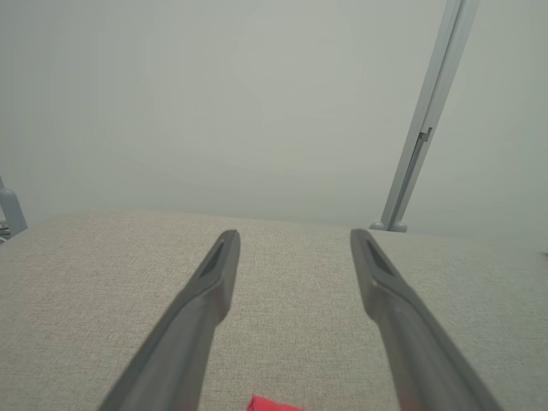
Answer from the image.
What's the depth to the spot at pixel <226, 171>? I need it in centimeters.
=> 69.1 cm, roughly.
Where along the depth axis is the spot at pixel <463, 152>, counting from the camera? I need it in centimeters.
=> Approximately 67.0 cm.
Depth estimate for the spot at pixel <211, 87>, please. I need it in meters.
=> Looks like 0.604 m.
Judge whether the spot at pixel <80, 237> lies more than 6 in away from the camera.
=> Yes.
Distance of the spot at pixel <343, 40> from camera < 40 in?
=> Yes.
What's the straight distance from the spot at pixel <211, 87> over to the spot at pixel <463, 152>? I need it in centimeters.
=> They're about 62.6 cm apart.
